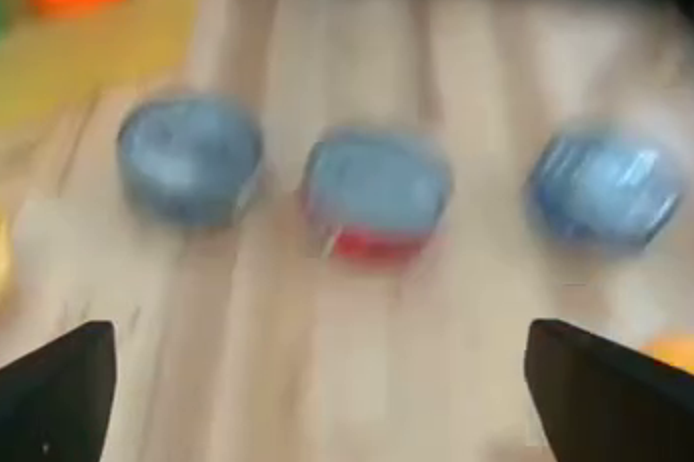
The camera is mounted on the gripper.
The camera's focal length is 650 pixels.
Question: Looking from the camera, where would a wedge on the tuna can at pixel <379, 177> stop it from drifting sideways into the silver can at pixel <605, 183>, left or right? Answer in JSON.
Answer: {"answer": "right"}

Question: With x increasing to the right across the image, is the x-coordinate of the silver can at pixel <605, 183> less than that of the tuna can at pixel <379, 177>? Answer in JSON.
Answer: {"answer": "no"}

